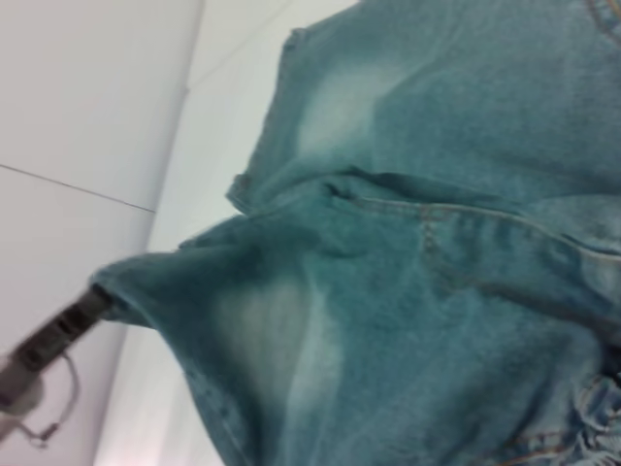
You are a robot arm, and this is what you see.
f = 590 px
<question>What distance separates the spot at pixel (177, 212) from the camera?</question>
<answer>82.6 cm</answer>
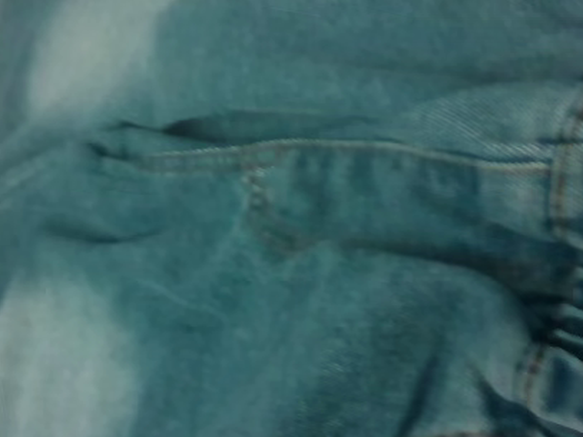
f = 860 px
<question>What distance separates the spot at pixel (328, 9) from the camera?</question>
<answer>31.4 cm</answer>
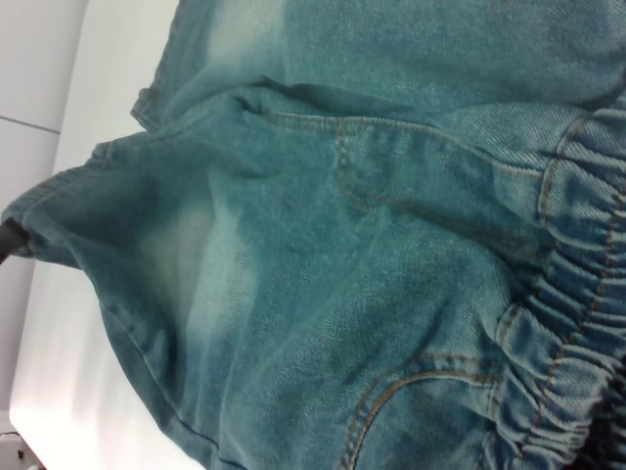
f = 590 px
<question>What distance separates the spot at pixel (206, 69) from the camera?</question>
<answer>44.6 cm</answer>
